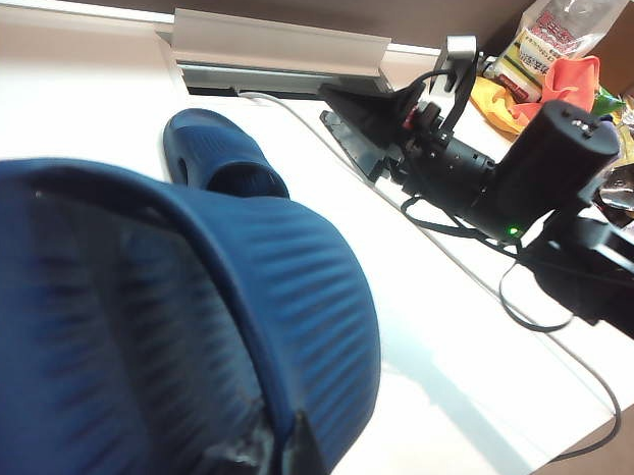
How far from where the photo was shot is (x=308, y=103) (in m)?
0.705

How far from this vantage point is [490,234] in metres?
0.378

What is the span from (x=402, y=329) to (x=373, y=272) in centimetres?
7.7

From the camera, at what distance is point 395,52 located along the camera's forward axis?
2.872 ft

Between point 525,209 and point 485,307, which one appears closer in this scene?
point 525,209

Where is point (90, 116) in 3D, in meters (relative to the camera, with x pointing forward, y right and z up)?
(0.532, -0.257, 0.137)

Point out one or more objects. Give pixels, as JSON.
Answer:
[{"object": "wide ridged strap", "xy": [195, 330]}]

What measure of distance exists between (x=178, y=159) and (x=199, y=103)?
5.53 inches

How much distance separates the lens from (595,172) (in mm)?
318

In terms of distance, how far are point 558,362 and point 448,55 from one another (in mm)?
432

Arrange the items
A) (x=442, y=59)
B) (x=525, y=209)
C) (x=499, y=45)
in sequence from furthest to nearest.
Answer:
(x=499, y=45) → (x=442, y=59) → (x=525, y=209)

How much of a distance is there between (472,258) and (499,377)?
171 mm

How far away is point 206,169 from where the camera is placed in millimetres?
462

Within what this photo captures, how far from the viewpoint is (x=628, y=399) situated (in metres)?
0.615

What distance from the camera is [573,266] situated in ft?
1.133

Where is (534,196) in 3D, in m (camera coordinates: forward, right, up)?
(0.341, 0.161, 0.031)

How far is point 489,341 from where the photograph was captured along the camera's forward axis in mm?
578

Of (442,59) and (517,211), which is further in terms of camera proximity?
(442,59)
